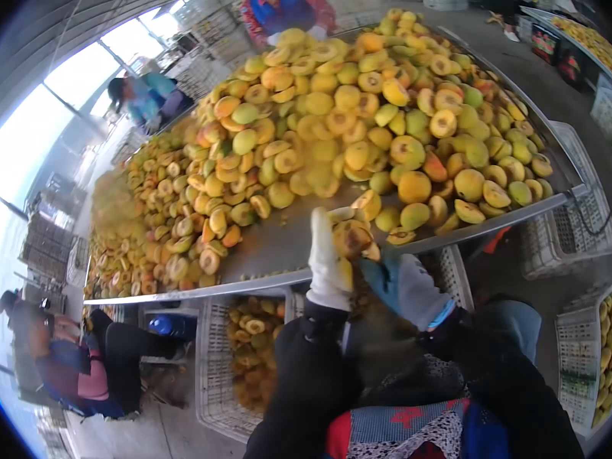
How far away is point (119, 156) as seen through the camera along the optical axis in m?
1.512

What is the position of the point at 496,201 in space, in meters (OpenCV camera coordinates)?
(0.335, -0.049, 0.311)

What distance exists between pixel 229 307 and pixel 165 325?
32.2 cm

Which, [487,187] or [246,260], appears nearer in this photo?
[487,187]

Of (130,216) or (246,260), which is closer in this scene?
(246,260)

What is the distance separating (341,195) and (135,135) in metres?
2.047

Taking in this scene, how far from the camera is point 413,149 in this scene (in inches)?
15.04

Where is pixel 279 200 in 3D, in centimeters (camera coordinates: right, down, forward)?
(-6.4, -7.0, 56.9)

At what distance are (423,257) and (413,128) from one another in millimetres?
485

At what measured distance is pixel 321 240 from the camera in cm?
30.9

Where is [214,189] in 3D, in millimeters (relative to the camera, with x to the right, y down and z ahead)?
(-241, -103, 577)

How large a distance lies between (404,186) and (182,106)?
1.674 meters

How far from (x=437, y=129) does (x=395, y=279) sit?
319 millimetres

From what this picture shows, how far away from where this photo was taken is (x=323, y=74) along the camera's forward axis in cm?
41.9

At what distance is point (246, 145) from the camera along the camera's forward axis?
0.504 metres

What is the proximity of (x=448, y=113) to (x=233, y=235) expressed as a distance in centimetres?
56.4

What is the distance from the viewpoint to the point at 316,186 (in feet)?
1.705

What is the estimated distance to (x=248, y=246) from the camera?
59.0 centimetres

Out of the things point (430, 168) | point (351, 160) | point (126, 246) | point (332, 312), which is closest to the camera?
point (332, 312)

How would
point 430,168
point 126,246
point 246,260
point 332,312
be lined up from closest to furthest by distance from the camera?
point 332,312
point 430,168
point 246,260
point 126,246

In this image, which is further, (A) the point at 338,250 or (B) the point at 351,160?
(B) the point at 351,160

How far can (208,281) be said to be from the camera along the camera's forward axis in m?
0.568

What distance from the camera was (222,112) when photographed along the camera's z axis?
47.3cm
